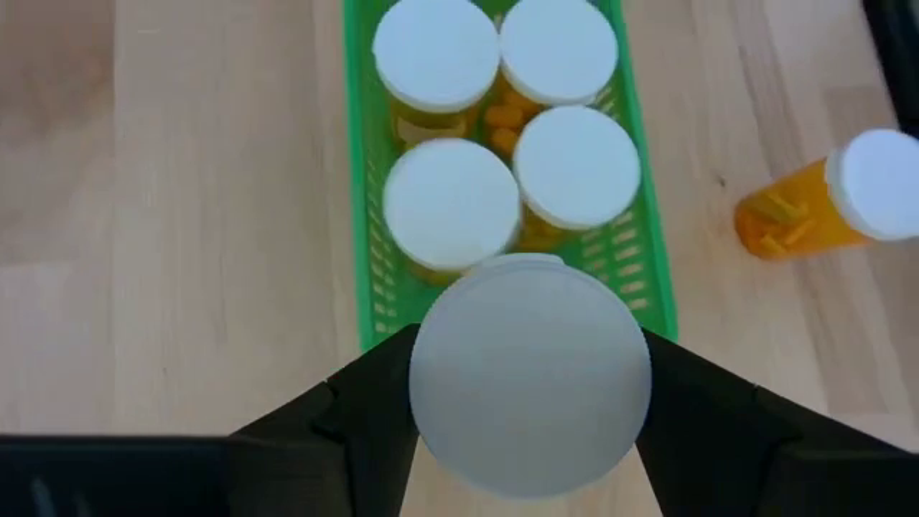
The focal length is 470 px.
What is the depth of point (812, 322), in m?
0.240
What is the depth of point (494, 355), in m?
0.088
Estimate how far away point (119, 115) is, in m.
0.214
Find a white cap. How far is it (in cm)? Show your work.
Location: (530, 376)
Endpoints: (409, 376), (651, 376)
Size in the image = 651 - 409 = 242 px
Real size ≈ 4.4 cm
Distance = focal length * real size / size in the image = 470 * 4.4 / 242 = 8.5 cm
